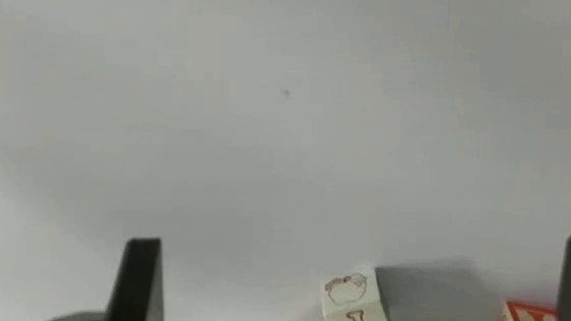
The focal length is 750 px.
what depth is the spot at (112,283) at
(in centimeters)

Maybe 40.7cm.

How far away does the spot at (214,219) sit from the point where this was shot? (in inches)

15.3in.

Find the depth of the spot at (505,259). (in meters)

It's 0.395m away.

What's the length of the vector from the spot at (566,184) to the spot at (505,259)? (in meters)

approx 0.049m

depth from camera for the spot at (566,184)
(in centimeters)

Somewhere near 37.7cm.

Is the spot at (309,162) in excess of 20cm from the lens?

Yep

